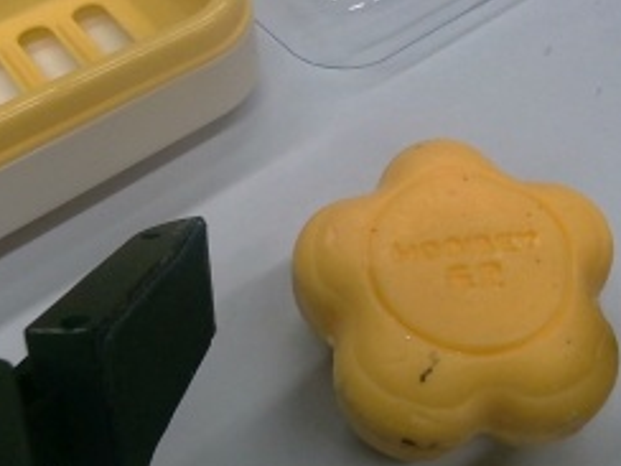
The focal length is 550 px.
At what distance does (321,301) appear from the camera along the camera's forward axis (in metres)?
0.102

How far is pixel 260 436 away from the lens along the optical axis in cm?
11.8

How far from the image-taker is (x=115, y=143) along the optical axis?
0.451 ft

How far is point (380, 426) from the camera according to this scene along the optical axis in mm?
90

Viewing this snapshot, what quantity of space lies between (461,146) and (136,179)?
8.9 cm

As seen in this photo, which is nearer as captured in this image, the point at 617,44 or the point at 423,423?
the point at 423,423

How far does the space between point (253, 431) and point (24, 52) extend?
0.437 feet

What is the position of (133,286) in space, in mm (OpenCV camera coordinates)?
(-23, 7, 75)

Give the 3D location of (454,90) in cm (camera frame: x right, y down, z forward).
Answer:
(4.5, -4.4, 16.8)

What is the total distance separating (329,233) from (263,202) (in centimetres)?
4.9

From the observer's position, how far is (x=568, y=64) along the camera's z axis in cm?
17.2

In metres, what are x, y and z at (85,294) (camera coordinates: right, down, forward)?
(-0.028, 0.008, 0.074)

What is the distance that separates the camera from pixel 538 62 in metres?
0.173

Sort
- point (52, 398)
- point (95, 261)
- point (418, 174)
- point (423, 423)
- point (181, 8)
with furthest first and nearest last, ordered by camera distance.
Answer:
point (181, 8), point (95, 261), point (418, 174), point (423, 423), point (52, 398)

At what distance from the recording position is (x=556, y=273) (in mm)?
95

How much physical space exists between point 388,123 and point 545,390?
9.5 centimetres

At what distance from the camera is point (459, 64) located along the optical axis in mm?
173

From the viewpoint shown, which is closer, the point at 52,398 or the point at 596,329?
the point at 52,398

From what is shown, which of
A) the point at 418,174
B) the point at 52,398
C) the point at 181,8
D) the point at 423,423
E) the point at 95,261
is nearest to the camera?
the point at 52,398

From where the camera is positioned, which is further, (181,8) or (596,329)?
(181,8)

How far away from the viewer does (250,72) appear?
0.500 feet

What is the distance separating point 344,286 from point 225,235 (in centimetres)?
5.4

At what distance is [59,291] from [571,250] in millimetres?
116
